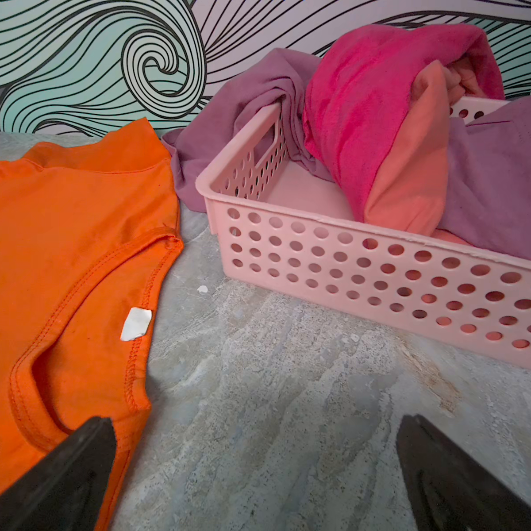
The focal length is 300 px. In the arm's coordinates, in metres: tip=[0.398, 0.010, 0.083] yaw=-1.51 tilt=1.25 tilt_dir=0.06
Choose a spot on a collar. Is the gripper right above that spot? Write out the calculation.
Collar: pixel (94, 294)
Going straight down, the gripper lands at: (252, 489)
Offset right in the picture: about -0.124 m
Offset up in the picture: about 0.115 m
Picture right, in the arm's axes = (cos(yaw), sin(yaw)) = (cos(-1.51), sin(-1.51)) = (0.061, -0.998)
Picture up, in the arm's axes = (-sin(yaw), cos(yaw)) = (0.998, 0.061)
Move = offset right * picture right + offset up * picture up = -0.124 * (0.061, -0.998) + 0.115 * (0.998, 0.061) = (0.107, 0.131) m
Goal = tip + move = (0.398, 0.010) + (0.107, 0.131) = (0.505, 0.141) m
Distance to move = sqrt(0.107^2 + 0.131^2) = 0.169 m
Lined up (within 0.02 m)? 0.169 >= 0.02, so no
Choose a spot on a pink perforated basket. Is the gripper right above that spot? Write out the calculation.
Pink perforated basket: pixel (416, 284)
Going straight down, the gripper lands at: (252, 489)
Offset right in the picture: about 0.097 m
Offset up in the picture: about 0.086 m
Picture right, in the arm's axes = (cos(yaw), sin(yaw)) = (cos(-1.51), sin(-1.51)) = (0.061, -0.998)
Picture up, in the arm's axes = (-sin(yaw), cos(yaw)) = (0.998, 0.061)
Move = offset right * picture right + offset up * picture up = 0.097 * (0.061, -0.998) + 0.086 * (0.998, 0.061) = (0.092, -0.092) m
Goal = tip + move = (0.398, 0.010) + (0.092, -0.092) = (0.490, -0.082) m
Distance to move = sqrt(0.092^2 + (-0.092)^2) = 0.130 m
Lined up (within 0.02 m)? 0.130 >= 0.02, so no
